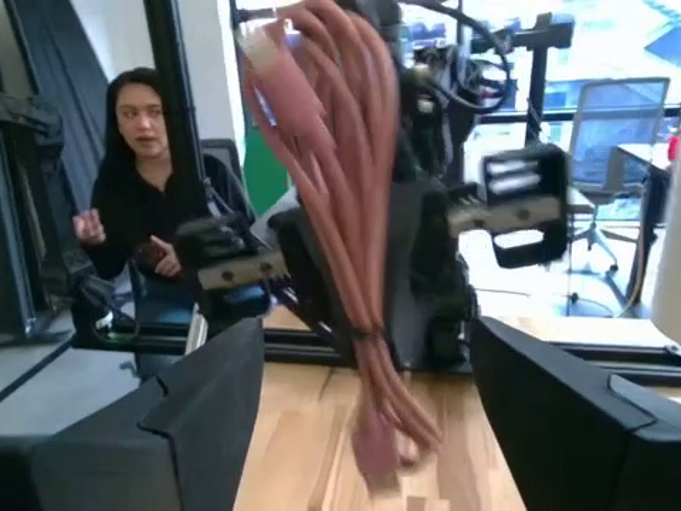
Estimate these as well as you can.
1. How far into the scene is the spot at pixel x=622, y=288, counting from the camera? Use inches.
104.8
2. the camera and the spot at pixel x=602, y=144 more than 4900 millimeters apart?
No.
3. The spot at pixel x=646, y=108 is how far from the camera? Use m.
2.971
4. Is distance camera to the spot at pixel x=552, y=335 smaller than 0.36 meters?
No.
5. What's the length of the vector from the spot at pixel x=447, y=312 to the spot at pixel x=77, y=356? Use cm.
235.2
